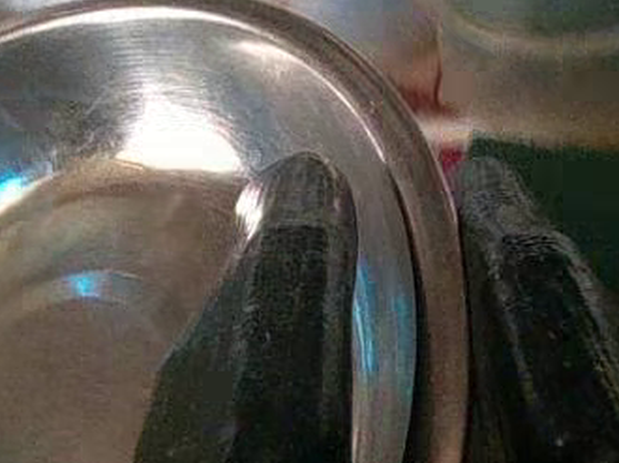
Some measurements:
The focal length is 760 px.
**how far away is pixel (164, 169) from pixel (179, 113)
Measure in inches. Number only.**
0.6

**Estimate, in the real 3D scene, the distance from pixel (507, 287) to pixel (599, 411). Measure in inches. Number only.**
0.6

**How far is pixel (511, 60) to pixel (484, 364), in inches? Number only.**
6.9

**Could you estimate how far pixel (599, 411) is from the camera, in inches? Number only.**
2.4

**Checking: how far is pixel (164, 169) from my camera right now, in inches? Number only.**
6.7

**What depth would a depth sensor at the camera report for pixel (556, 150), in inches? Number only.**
8.6

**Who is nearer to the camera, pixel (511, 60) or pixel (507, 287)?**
pixel (507, 287)

